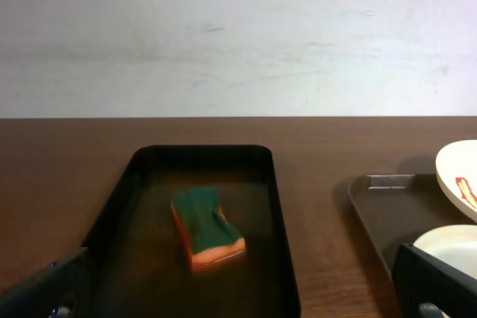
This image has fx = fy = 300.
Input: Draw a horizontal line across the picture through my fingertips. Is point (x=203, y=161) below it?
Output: no
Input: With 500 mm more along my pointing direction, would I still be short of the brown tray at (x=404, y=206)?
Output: no
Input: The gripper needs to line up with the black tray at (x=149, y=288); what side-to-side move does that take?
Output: left: 88 mm
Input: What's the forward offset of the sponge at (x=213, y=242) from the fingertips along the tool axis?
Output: about 159 mm
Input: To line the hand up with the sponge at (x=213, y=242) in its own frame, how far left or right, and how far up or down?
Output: left: 32 mm, down: 136 mm
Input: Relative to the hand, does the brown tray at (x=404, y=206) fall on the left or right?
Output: right
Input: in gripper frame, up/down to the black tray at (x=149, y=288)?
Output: down: 157 mm
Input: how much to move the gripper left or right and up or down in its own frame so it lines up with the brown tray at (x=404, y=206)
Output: right: 199 mm, down: 153 mm
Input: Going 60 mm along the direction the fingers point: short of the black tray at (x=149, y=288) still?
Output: yes
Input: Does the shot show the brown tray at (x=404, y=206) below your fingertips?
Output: no
